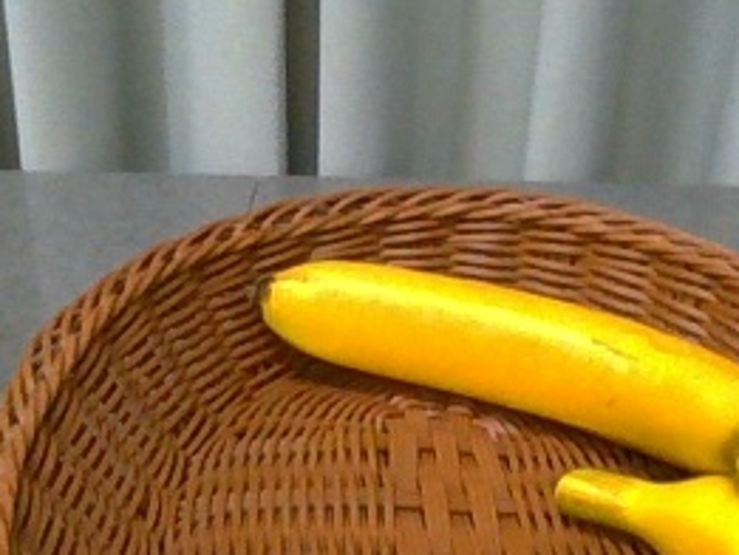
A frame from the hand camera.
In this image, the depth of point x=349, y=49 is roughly 63.7 centimetres.
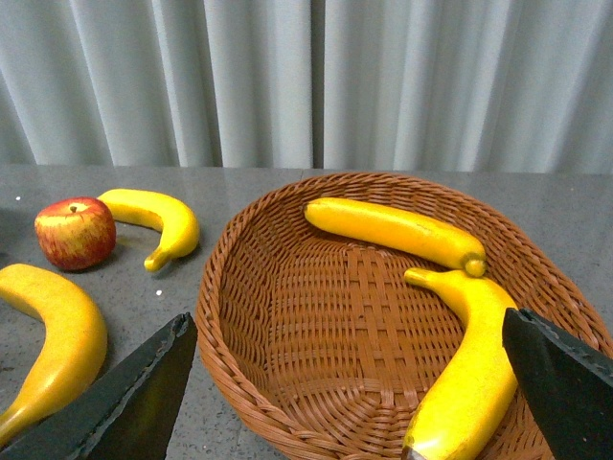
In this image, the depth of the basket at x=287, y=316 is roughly 31.6 centimetres.
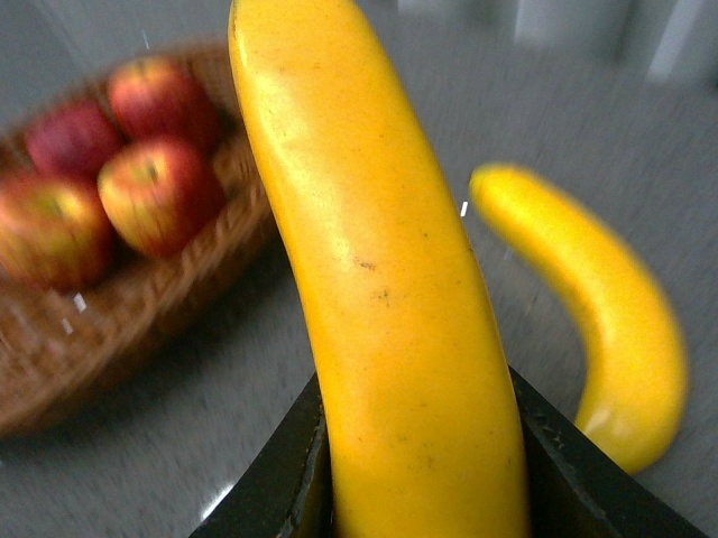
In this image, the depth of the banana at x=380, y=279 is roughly 7.3 centimetres.
